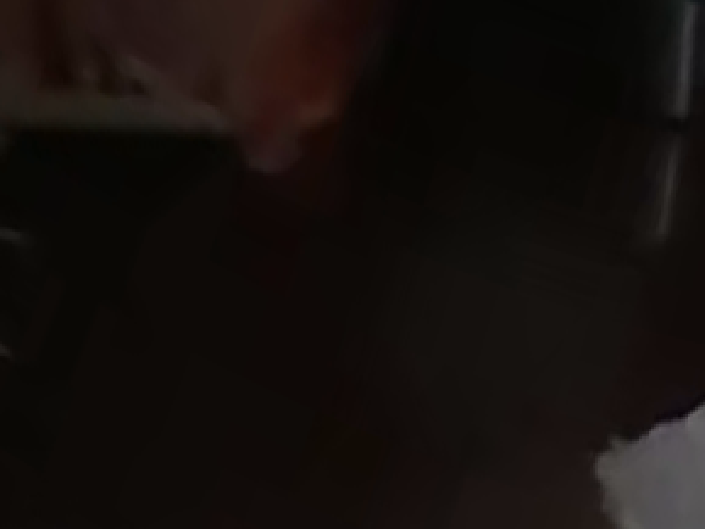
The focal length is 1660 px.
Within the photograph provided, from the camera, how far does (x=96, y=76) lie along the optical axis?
961mm

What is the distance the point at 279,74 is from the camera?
95.1 cm

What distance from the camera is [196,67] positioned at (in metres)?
0.986

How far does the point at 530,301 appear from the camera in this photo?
109.5cm

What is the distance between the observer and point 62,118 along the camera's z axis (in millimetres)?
979

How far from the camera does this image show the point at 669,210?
3.225ft
